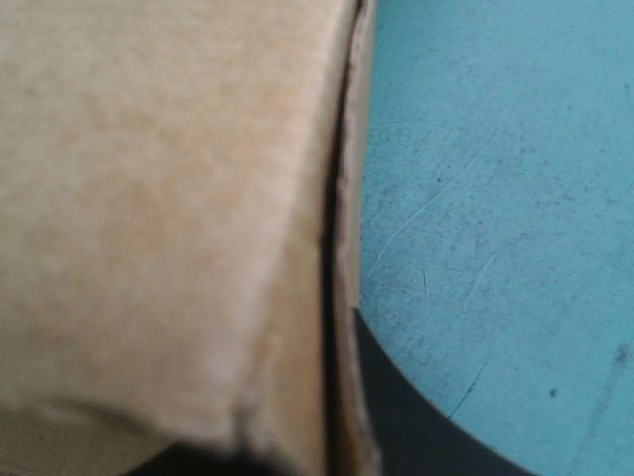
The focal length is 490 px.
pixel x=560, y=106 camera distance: 27 cm
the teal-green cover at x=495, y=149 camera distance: 27 cm
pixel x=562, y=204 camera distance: 26 cm
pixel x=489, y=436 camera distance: 23 cm
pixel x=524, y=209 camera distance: 26 cm
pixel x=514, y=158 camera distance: 27 cm
